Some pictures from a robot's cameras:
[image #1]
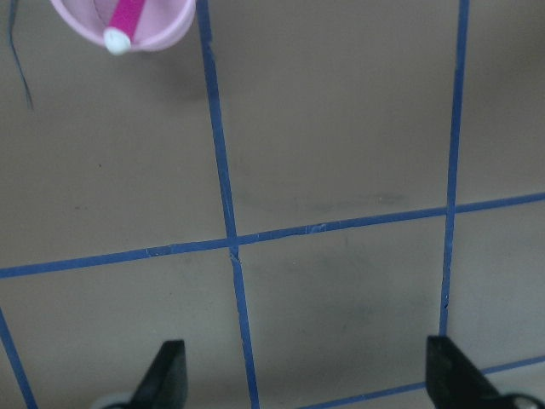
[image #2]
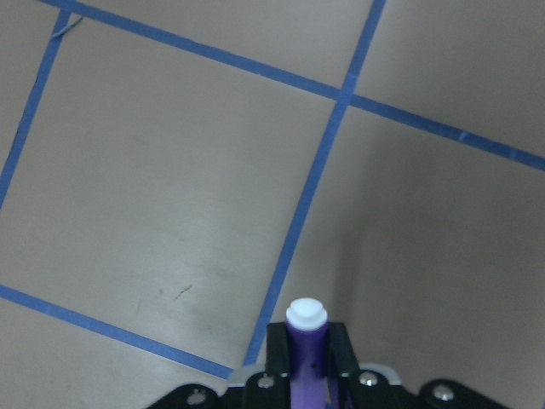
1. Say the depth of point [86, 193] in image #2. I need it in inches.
12.8 inches.
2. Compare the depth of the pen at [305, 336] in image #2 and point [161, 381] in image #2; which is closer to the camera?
The pen at [305, 336] in image #2.
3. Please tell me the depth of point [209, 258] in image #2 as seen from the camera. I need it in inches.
12.7 inches.
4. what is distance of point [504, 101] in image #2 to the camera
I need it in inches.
12.4 inches.
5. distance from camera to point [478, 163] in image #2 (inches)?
12.4 inches.
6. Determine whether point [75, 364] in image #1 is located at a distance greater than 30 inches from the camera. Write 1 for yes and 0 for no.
0
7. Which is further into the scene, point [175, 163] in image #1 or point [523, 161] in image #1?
Point [523, 161] in image #1.
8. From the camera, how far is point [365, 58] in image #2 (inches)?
12.6 inches.
